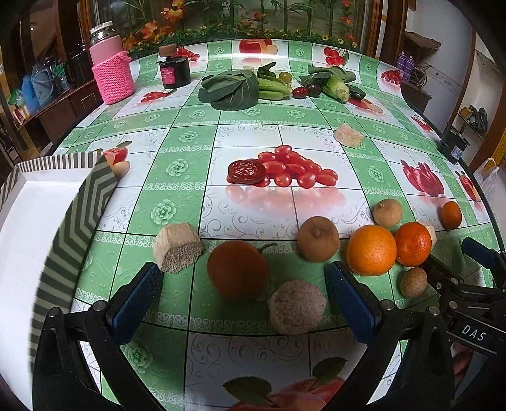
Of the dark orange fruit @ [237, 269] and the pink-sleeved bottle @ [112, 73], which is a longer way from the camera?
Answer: My answer is the pink-sleeved bottle.
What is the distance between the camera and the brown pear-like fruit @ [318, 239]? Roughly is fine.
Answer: I'd estimate 4 in.
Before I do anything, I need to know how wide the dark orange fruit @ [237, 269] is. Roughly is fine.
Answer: 1 in, roughly.
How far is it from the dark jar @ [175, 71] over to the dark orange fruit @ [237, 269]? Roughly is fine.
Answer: It's about 14 in.
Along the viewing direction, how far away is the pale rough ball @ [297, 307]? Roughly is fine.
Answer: The camera is 3 in from the pale rough ball @ [297, 307].
